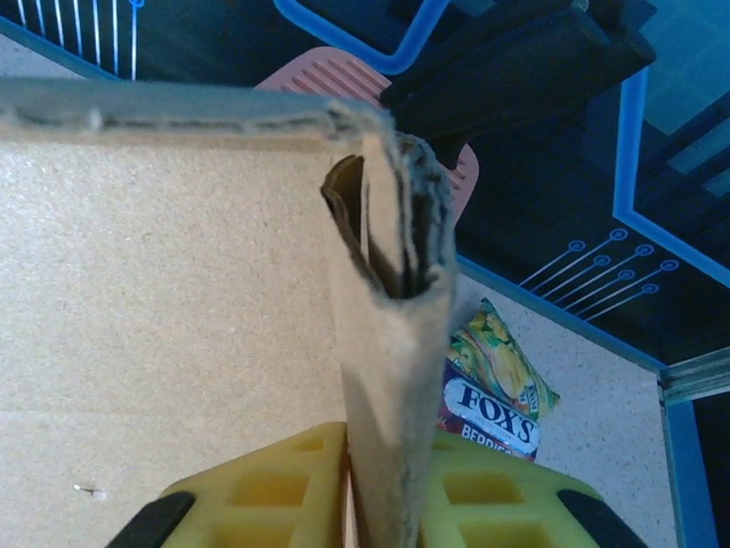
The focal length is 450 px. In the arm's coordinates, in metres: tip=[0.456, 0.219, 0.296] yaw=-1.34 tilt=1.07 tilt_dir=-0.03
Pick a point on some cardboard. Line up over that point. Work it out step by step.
Cardboard: at (188, 293)
Going straight down, the gripper lands at: (208, 520)
Error right in the picture ≈ -0.042 m
Error up in the picture ≈ 0.037 m
Picture right, in the arm's axes = (cos(yaw), sin(yaw)) = (cos(-1.34), sin(-1.34)) = (0.229, -0.973)
Picture up, in the arm's axes = (-sin(yaw), cos(yaw)) = (0.973, 0.229)
Move = error right * picture right + error up * picture up = -0.042 * (0.229, -0.973) + 0.037 * (0.973, 0.229) = (0.026, 0.049) m
Goal = tip + move = (0.456, 0.219) + (0.026, 0.049) = (0.482, 0.268) m
Length of the move = sqrt(0.026^2 + 0.049^2) = 0.055 m
Lined up to begin with (within 0.02 m)? 0.055 >= 0.02, so no
